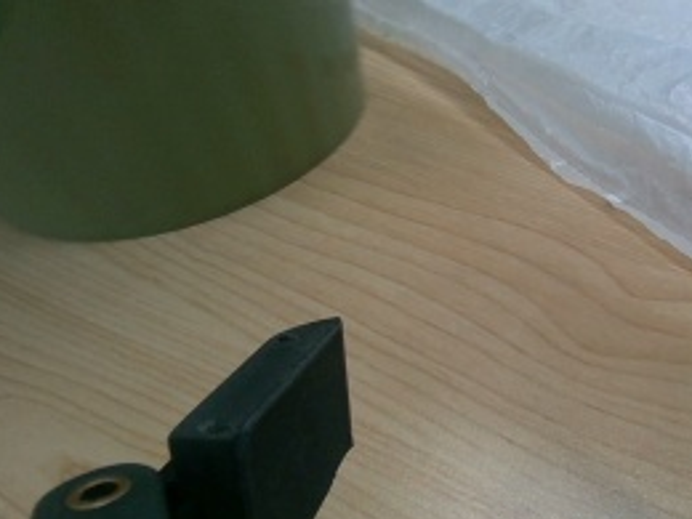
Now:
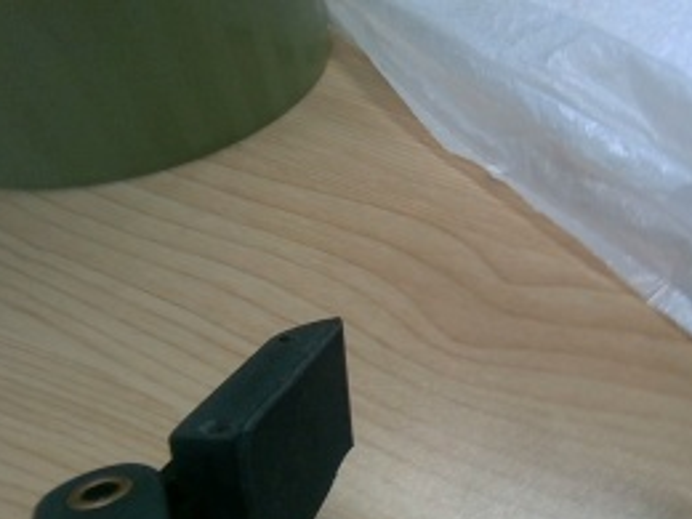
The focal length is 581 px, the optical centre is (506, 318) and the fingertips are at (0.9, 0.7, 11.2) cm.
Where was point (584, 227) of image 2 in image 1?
out of view
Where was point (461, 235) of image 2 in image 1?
[587, 251]
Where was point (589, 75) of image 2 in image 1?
out of view
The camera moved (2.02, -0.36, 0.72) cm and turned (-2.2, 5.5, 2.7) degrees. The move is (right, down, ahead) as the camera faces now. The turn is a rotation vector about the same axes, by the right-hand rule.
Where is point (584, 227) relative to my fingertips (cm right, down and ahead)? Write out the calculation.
In image 1: out of view, so can't triangulate
Depth ≈ 17.9 cm
Right of the camera = (x − centre x) × depth / focal length = (584 − 506) × 17.9 / 581 = 2.4 cm
Down from the camera = (y − centre y) × depth / focal length = (227 − 318) × 17.9 / 581 = -2.8 cm
Offset = (right, down, depth) − fingertips = (2.4, -2.8, 17.9) − (0.9, 0.7, 11.2) = (1.5, -3.5, 6.7) cm
Between the fingers? no
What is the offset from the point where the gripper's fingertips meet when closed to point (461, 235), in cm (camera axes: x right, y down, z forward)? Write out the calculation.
In image 1: (587, 251)
Lens distortion: small
With the camera's turn undone = (587, 251) rotated by (2.2, -5.5, -2.7) degrees = (527, 227)
Shift in x = 527 − 461 = 66 px
Pixels from centre = 527 − 506 = 21 px
Depth = (focal length × move right − pixels from centre × move ahead) / shift = (581 × 2.02 − 21 × 0.72) / 66 = (1173.62 − 15.12) / 66 = 1158.5 / 66 = 17.6 cm
Right of the camera = (x − centre x) × depth / focal length = (461 − 506) × 17.6 / 581 = -1.4 cm
Down from the camera = (y − centre y) × depth / focal length = (235 − 318) × 17.6 / 581 = -2.5 cm
Offset = (right, down, depth) − fingertips = (-1.4, -2.5, 17.6) − (0.9, 0.7, 11.2) = (-2.3, -3.2, 6.4) cm
Between the fingers? no
